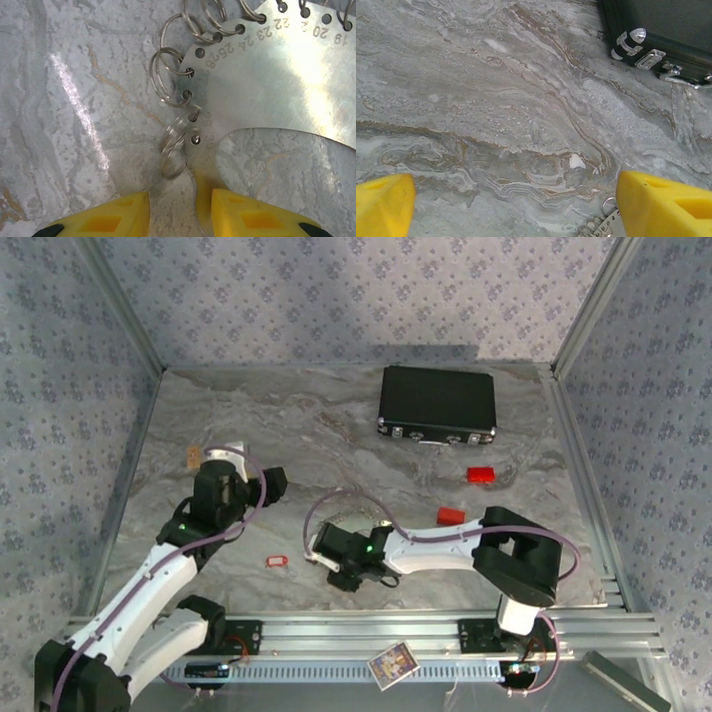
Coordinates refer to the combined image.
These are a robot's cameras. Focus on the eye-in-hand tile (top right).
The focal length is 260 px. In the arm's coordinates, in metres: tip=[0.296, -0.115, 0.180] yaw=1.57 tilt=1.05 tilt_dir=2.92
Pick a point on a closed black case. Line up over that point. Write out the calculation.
Closed black case: pixel (663, 13)
Where the gripper would land: (446, 223)
Offset right in the image ~ 0.289 m
Offset up in the image ~ 0.303 m
Image right, in the arm's axes = (cos(yaw), sin(yaw)) = (cos(1.57), sin(1.57)) = (0.001, 1.000)
Image up, in the arm's axes = (-sin(yaw), cos(yaw)) = (-1.000, 0.001)
Move = offset right * image right + offset up * image up = 0.289 * (0.001, 1.000) + 0.303 * (-1.000, 0.001) = (-0.303, 0.289) m
Target = tip + move = (0.296, -0.115) + (-0.303, 0.289) = (-0.007, 0.174) m
Distance to move = sqrt((-0.303)**2 + 0.289**2) = 0.419 m
Lined up before the move (within 0.02 m)? 0.419 >= 0.02, so no
